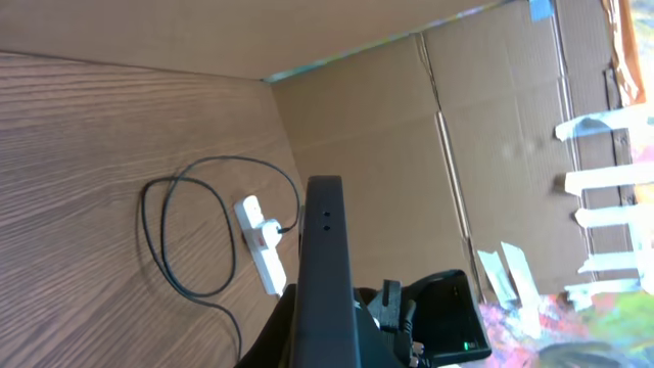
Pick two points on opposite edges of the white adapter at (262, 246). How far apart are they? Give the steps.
Real span: about 6.5 cm
Endpoints: (251, 251), (280, 239)
Span in the image = sqrt((280 - 251)^2 + (251 - 239)^2) = 31 px
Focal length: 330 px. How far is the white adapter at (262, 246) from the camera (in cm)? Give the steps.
Distance from the camera = focal length * real span / span in the image = 330 * 6.5 / 31 = 69.2 cm
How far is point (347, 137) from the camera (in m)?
0.96
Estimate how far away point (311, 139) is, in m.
0.99
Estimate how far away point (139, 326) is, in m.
0.39
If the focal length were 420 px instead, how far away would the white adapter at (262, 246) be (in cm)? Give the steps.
Distance from the camera = focal length * real span / span in the image = 420 * 6.5 / 31 = 88.1 cm
